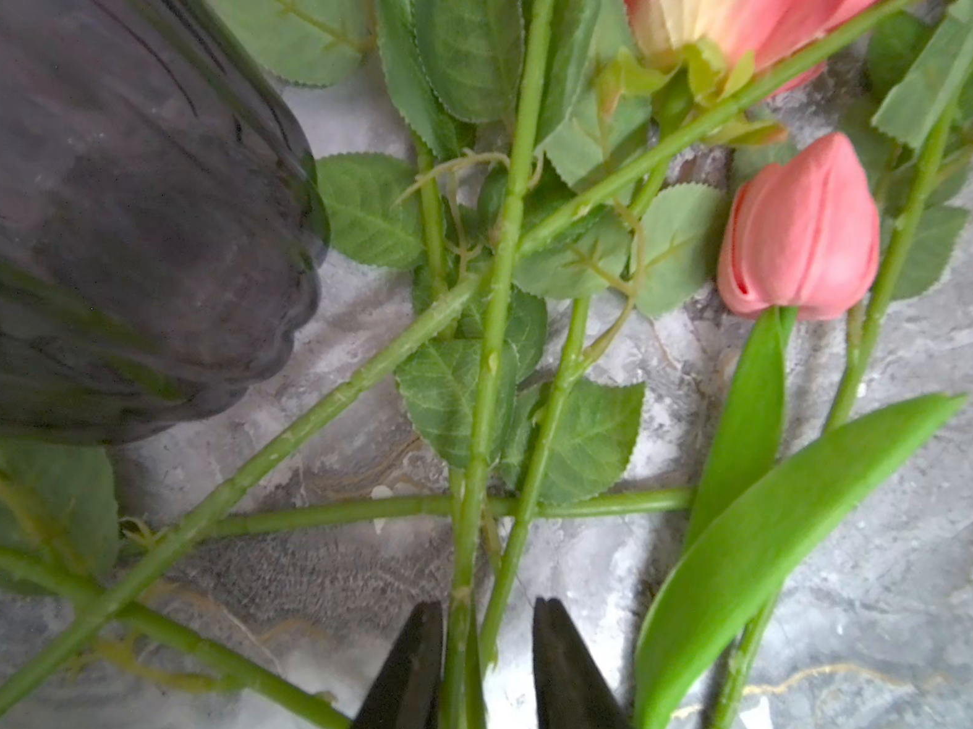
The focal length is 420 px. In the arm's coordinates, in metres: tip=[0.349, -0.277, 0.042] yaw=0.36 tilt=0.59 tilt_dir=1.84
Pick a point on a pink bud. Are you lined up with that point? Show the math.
Pink bud: at (804, 230)
Where the gripper would land: (483, 583)
Offset right in the image ≈ 0.078 m
Offset up in the image ≈ 0.085 m
Image right, in the arm's axes = (cos(yaw), sin(yaw)) = (cos(0.36), sin(0.36)) = (0.936, 0.352)
Image up, in the arm's axes = (-sin(yaw), cos(yaw)) = (-0.352, 0.936)
Move = offset right * image right + offset up * image up = 0.078 * (0.936, 0.352) + 0.085 * (-0.352, 0.936) = (0.043, 0.107) m
Target = tip + move = (0.349, -0.277) + (0.043, 0.107) = (0.392, -0.170) m
Distance to move = sqrt(0.043^2 + 0.107^2) = 0.115 m
Lined up (within 0.02 m)? 0.115 >= 0.02, so no
